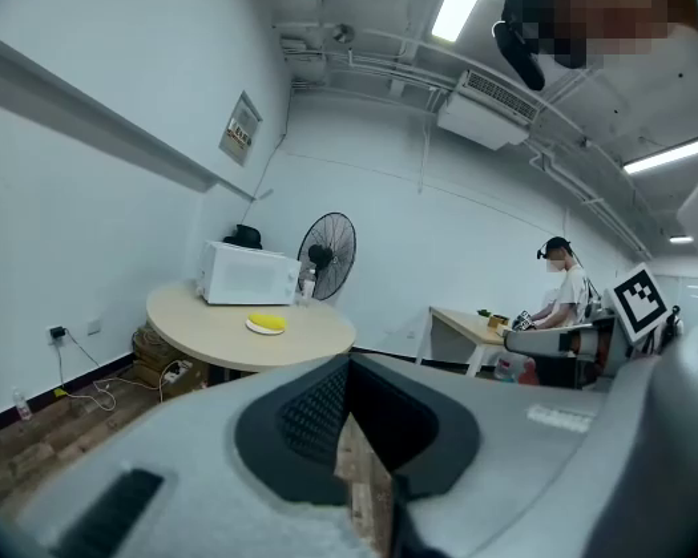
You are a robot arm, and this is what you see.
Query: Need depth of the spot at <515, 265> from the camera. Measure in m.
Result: Roughly 2.30 m from the viewpoint.
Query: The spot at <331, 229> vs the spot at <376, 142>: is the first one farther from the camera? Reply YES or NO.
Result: NO
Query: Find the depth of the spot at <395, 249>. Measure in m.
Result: Close to 2.20 m.
